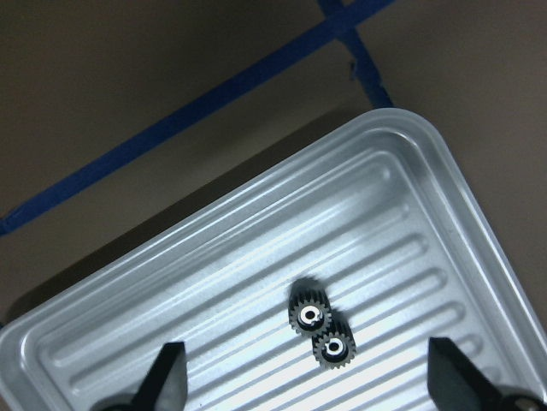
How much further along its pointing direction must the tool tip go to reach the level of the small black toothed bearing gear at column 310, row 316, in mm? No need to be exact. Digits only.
40
